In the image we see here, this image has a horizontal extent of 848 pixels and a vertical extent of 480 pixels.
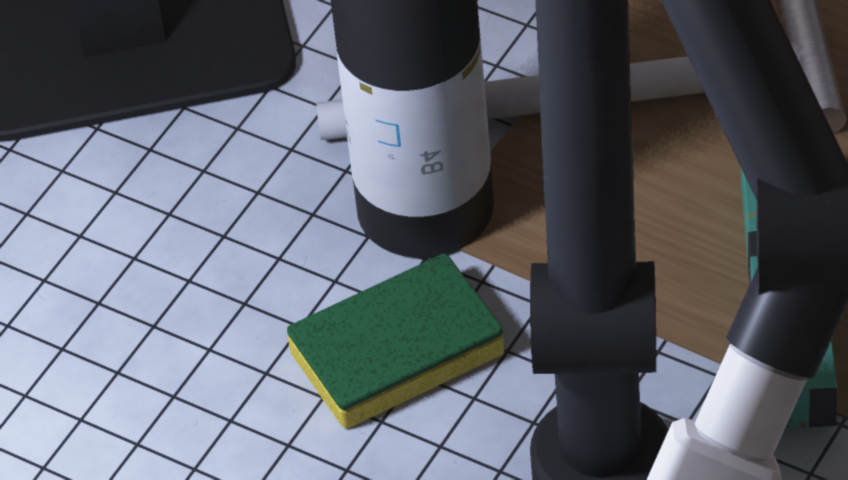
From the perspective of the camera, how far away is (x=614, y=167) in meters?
2.04

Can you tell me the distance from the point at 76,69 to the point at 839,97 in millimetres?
503

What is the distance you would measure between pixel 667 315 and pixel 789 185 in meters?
0.45

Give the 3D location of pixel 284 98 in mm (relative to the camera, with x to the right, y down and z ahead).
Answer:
(-92, -93, 2458)

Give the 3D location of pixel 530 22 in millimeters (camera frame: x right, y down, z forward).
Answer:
(71, -145, 2488)

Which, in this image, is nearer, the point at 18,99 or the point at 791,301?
the point at 791,301

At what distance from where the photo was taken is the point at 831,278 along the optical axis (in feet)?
6.14

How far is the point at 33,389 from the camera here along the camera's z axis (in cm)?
231.2

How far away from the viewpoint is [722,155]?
2.40 meters

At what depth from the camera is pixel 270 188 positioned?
2.41 meters

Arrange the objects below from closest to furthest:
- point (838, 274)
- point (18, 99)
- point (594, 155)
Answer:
point (838, 274) < point (594, 155) < point (18, 99)

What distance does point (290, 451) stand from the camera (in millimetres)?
2267

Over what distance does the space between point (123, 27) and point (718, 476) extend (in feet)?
2.36

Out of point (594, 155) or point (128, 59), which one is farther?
point (128, 59)

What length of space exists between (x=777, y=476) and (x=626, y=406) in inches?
10.43

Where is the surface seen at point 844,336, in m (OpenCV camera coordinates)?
(0.258, 0.059, 2.293)

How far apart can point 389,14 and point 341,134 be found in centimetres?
23.6

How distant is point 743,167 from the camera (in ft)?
6.20

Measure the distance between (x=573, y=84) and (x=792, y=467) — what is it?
34.9 centimetres

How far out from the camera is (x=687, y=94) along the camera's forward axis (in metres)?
2.42

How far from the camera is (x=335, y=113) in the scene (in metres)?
2.41

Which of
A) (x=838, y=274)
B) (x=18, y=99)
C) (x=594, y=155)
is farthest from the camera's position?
(x=18, y=99)
